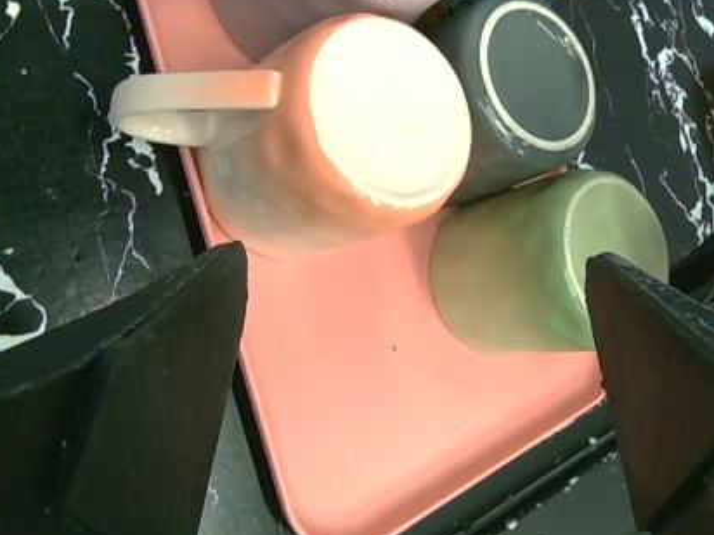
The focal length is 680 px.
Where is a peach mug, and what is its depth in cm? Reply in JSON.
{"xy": [331, 144], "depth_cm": 22.7}
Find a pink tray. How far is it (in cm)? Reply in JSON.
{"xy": [382, 414], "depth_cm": 31.5}
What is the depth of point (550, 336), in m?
0.302
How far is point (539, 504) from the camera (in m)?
0.359
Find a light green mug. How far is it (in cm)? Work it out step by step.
Location: (508, 258)
Edge pixels: (434, 299), (663, 239)
Apparent size = sqrt((663 - 434)^2 + (299 - 239)^2) = 237 px
True size ≈ 11.6 cm
Distance from the camera = focal length * true size / apparent size = 680 * 11.6 / 237 = 33.3 cm
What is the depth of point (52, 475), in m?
0.070
